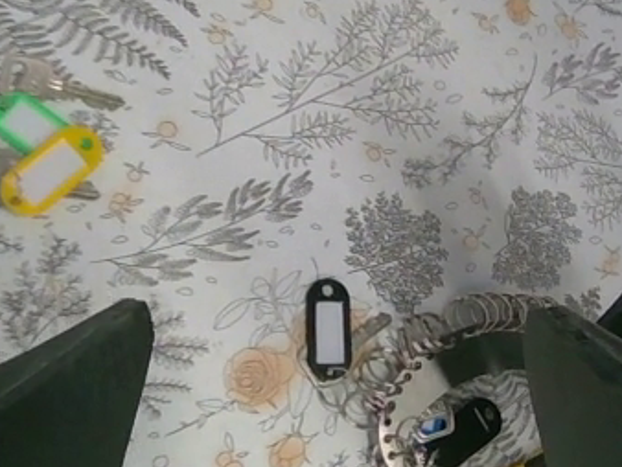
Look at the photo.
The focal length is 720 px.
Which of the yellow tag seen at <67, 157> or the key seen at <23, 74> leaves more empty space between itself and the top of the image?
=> the yellow tag
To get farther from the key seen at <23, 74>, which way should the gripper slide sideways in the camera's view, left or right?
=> right
